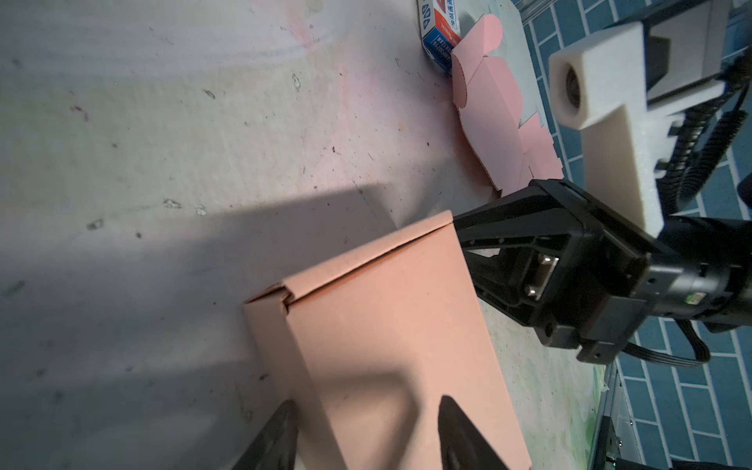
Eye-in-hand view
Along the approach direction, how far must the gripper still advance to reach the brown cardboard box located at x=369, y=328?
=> ~0.4 inches
